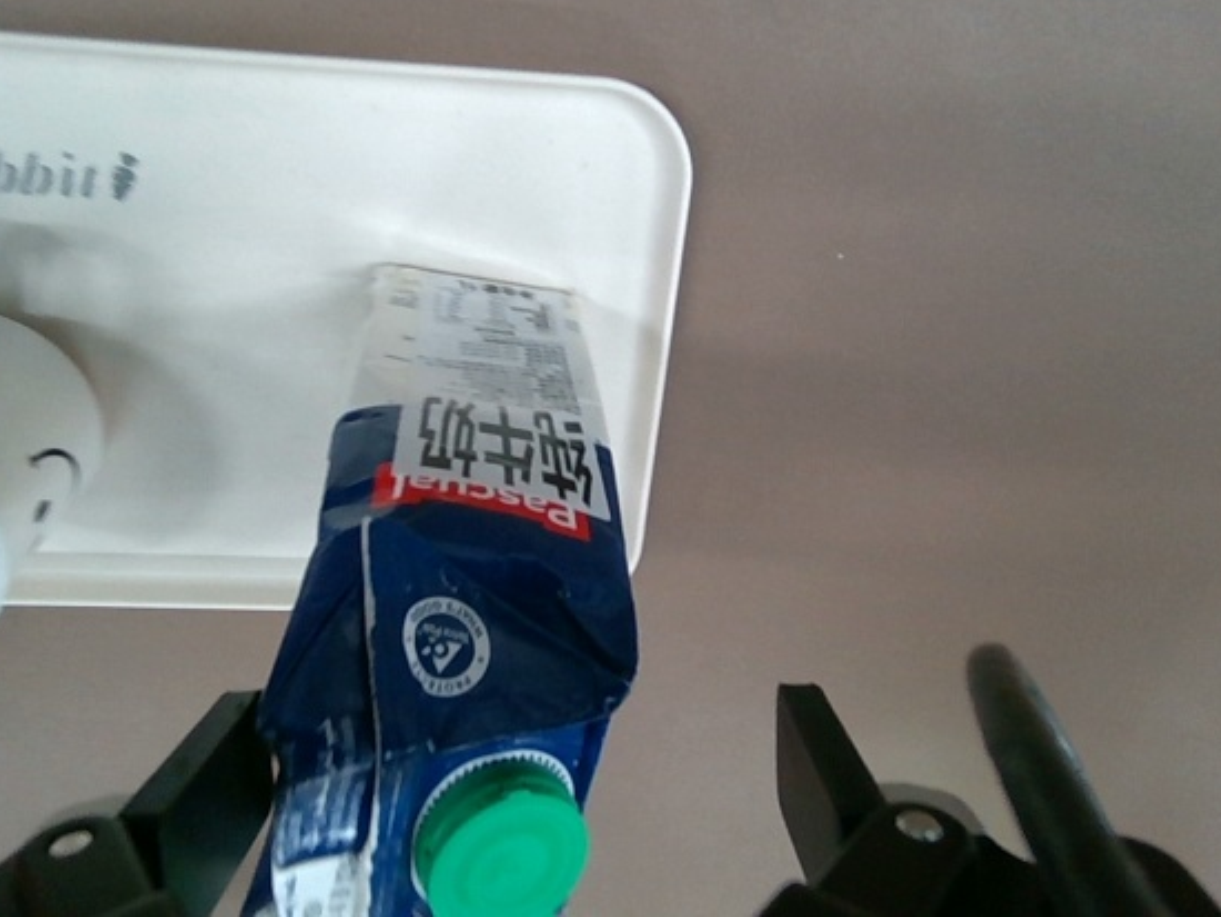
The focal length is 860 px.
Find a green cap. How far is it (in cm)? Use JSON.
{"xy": [502, 840], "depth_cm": 12.6}
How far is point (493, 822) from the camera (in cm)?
12.5
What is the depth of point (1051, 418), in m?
0.367
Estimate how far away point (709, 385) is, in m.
0.346
